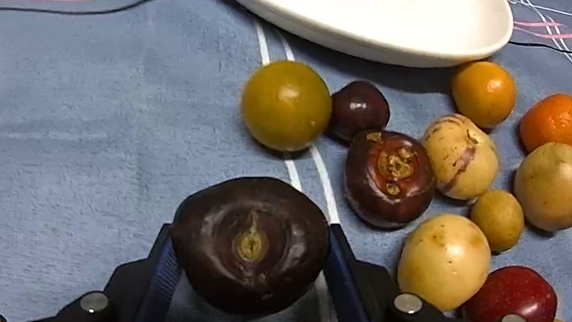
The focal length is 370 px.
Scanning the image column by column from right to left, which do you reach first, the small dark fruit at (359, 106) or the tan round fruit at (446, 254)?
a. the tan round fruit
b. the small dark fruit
a
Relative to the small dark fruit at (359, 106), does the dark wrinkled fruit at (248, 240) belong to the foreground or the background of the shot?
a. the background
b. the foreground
b
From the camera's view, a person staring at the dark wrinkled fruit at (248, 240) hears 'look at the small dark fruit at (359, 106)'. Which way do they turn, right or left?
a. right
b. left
a
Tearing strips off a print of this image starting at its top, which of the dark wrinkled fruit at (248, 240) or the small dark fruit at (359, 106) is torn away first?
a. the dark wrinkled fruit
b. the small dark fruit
b
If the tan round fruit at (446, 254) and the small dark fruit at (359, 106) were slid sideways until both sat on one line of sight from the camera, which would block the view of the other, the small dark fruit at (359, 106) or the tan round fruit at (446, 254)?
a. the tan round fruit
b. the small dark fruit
a
